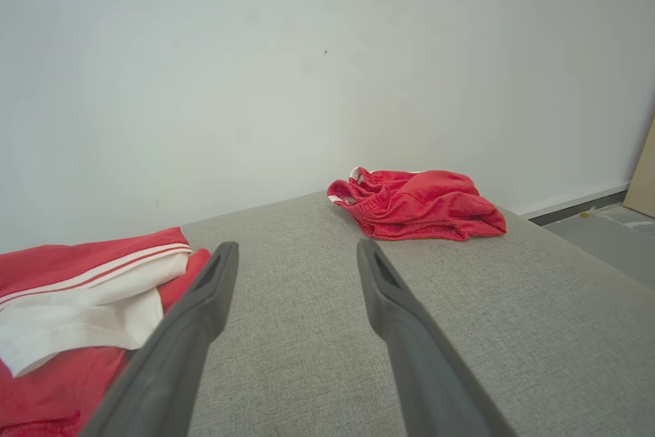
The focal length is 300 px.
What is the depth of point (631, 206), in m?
0.85
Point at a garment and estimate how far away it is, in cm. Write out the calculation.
Position in the image: (406, 205)
Edges: (333, 202), (496, 208)
Span in the image = sqrt((496 - 333)**2 + (208 - 202)**2) = 163 px
Physical span ~ 18.1 cm
Depth = focal length * physical span / span in the image = 300 * 18.1 / 163 = 33.3 cm
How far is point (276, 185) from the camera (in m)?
0.63
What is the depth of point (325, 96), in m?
0.57
